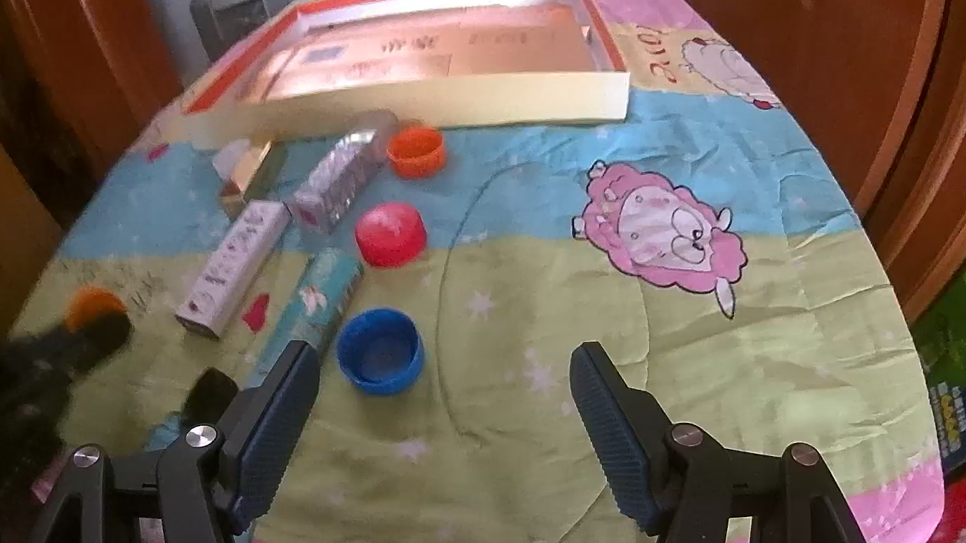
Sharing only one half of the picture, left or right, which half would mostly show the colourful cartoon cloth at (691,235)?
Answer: right
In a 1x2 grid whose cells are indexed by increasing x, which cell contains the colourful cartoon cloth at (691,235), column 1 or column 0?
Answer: column 1
